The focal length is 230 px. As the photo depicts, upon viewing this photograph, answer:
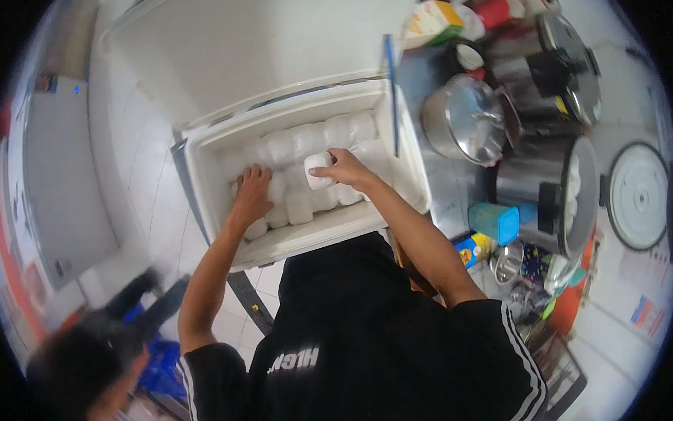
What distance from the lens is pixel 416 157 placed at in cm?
47.0

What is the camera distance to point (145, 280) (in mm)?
1223

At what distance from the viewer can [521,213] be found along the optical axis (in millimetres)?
515

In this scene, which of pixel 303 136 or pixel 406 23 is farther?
pixel 303 136

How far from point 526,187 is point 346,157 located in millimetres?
566

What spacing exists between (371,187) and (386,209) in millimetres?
50

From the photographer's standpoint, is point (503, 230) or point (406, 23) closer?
point (406, 23)

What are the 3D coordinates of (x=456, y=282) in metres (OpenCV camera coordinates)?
(0.195, 0.115, 0.321)

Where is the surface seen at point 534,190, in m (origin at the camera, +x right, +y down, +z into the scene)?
(0.606, -0.064, 0.502)

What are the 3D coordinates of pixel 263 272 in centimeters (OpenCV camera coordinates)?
(-49.3, 41.8, 144.2)

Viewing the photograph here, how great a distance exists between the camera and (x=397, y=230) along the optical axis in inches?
16.08

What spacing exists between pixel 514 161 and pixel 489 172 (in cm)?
11.0

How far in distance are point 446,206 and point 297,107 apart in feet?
1.61

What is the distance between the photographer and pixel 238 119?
41.9 centimetres

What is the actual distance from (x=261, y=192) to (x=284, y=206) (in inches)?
3.99

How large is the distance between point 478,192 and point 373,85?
1.589 ft

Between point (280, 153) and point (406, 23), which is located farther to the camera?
point (280, 153)

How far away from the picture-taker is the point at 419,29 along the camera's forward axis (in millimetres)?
421

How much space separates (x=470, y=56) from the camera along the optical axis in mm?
491

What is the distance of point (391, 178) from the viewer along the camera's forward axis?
59.4 cm

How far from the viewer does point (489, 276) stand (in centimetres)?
71.0
